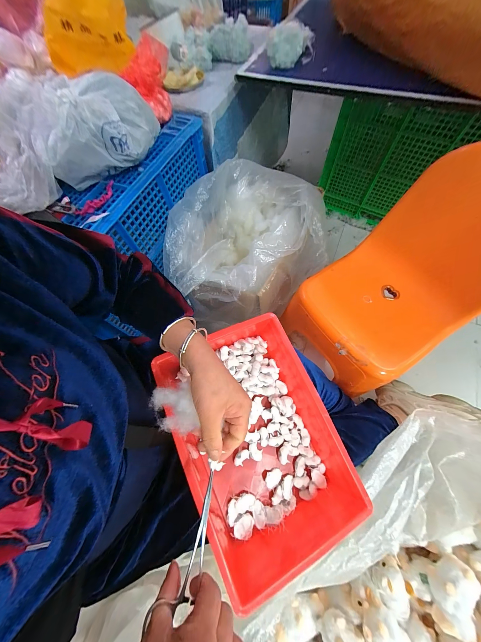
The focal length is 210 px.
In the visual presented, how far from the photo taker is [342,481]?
0.387 metres

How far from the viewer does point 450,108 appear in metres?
0.650

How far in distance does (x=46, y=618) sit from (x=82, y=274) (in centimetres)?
42.9

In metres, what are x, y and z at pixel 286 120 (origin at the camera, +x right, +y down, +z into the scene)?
(0.192, -0.844, 0.885)

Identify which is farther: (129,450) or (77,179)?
(77,179)

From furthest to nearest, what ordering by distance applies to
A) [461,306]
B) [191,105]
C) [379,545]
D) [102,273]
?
[191,105] > [461,306] > [379,545] > [102,273]

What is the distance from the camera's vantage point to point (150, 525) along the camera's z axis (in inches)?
13.15

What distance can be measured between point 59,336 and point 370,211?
1.270 metres

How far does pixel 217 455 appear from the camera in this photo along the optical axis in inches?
9.97

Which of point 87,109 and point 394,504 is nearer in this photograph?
point 87,109

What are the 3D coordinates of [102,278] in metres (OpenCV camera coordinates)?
(-0.190, -0.058, 0.289)

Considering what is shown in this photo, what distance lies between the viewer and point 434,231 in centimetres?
49.9

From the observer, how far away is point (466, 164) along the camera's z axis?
0.404m

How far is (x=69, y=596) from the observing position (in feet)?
0.895

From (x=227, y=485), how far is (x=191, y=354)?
284mm

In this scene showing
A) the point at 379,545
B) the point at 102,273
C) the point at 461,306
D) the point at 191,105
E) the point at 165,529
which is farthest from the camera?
the point at 191,105

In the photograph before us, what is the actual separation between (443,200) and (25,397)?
76.7 centimetres

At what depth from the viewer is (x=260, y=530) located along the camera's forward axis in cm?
37.3

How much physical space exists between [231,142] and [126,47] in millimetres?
332

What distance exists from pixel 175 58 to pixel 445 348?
1.343 m

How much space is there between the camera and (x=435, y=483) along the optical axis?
0.462 metres

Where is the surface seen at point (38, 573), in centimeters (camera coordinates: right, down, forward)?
(-19.4, 24.3, 20.2)

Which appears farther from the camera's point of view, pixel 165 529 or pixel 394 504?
pixel 394 504
